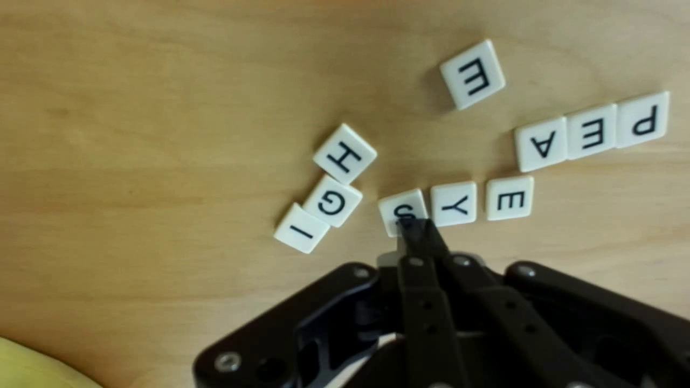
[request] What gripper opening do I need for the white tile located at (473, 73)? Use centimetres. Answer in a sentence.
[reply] The estimated width of the white tile located at (473, 73) is 1.9 centimetres.
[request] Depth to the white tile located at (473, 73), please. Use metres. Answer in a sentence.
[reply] In this image, the depth of the white tile located at (473, 73) is roughly 0.141 metres.
